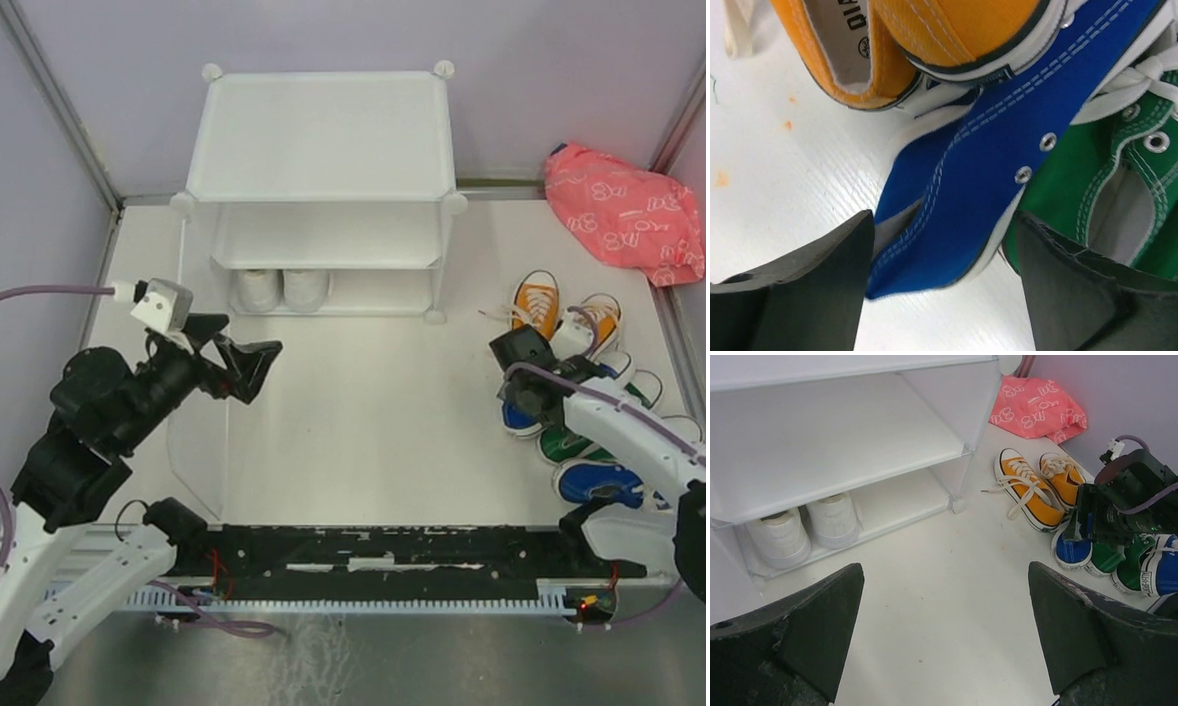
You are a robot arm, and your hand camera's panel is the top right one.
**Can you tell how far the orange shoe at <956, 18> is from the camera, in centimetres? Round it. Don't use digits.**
nine centimetres

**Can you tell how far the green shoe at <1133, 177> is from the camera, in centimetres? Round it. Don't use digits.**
fifteen centimetres

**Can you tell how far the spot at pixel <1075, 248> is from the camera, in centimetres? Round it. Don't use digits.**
ten centimetres

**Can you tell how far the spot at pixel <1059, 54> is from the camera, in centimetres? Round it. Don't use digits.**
twelve centimetres

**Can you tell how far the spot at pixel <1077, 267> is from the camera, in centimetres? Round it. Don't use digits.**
eight centimetres

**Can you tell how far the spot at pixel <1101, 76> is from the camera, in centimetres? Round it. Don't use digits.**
twelve centimetres

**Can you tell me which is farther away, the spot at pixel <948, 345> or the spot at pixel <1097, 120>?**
the spot at pixel <948, 345>

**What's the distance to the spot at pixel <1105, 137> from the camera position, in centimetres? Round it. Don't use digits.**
sixteen centimetres

